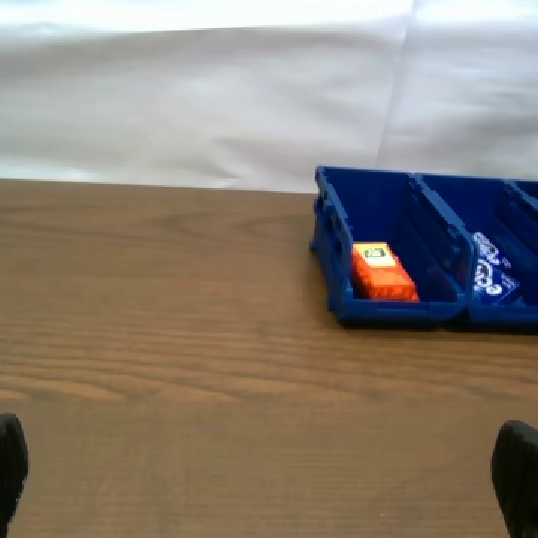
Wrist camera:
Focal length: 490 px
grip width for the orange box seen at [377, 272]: 1.7 inches
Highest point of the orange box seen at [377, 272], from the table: 2.0 inches
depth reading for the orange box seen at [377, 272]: 15.1 inches
